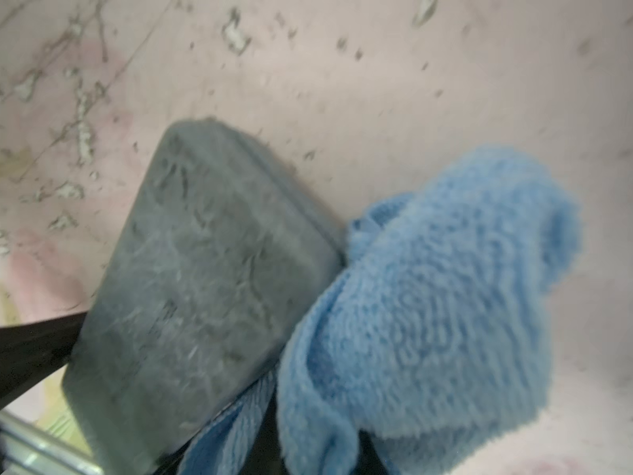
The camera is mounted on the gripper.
- What's the range from the camera to the case at pixel (199, 287), in mm? No need to be exact.
- 89mm
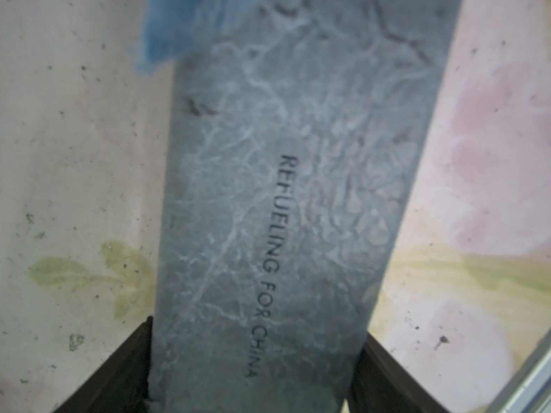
- What's the range from the camera to the slate case at pixel (280, 213), in mm? No need to be exact.
- 65mm
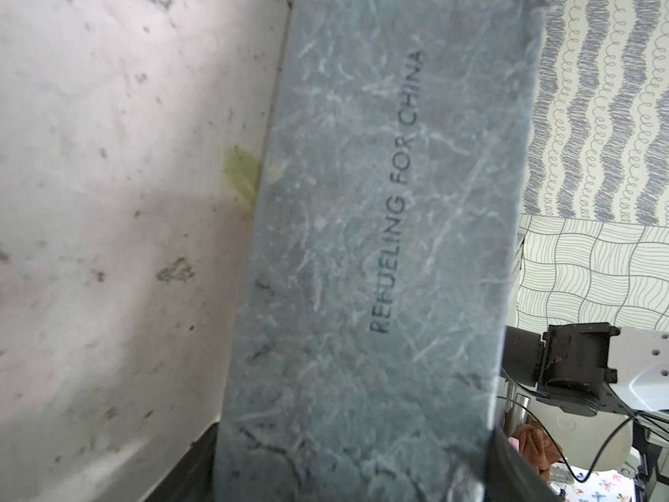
- What's the range from the camera to the spot at (215, 116), in mm? No need to be exact.
- 90mm
